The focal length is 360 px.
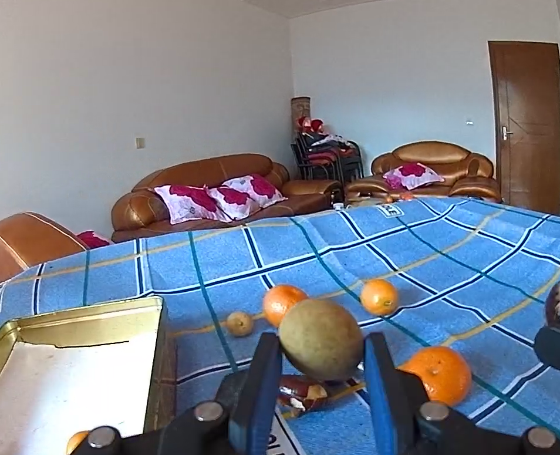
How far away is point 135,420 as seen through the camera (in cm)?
22.0

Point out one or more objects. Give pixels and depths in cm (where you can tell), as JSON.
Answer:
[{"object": "gold tin tray", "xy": [10, 339]}, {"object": "greenish-brown oval fruit", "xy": [320, 337], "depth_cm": 10.7}, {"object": "small yellow fruit", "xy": [241, 322], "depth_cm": 33.5}, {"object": "blue checked tablecloth", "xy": [450, 262], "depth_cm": 42.7}]

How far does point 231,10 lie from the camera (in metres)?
3.547

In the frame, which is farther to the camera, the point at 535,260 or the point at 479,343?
the point at 535,260

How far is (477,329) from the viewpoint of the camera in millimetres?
286

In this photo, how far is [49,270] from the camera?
0.427 meters

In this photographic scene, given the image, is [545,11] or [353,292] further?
[545,11]

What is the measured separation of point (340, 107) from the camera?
171.91 inches

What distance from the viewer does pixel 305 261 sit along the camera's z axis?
46.3cm

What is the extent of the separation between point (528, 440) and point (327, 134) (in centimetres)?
434.3

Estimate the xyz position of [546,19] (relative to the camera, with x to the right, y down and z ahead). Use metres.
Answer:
(3.000, -2.568, 2.807)

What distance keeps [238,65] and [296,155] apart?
1316 mm

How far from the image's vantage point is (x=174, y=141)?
3.124 m

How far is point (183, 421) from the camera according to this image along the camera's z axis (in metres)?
0.072

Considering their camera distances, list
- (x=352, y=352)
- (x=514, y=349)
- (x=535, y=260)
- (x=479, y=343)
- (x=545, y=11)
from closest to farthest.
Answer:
(x=352, y=352) < (x=514, y=349) < (x=479, y=343) < (x=535, y=260) < (x=545, y=11)

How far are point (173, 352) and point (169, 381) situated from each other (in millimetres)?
50

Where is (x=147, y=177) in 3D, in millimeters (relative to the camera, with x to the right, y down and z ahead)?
(-1135, -436, 2893)

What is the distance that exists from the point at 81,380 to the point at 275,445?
19.3 cm
